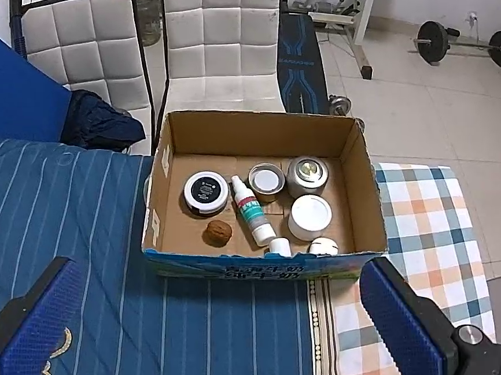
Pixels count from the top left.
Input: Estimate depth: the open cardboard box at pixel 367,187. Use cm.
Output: 51.0
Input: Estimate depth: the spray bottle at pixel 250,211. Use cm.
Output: 54.9
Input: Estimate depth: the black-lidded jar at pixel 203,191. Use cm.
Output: 56.9
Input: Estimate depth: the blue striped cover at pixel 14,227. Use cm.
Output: 53.6
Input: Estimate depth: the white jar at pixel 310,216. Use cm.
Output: 52.7
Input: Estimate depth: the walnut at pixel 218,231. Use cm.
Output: 52.9
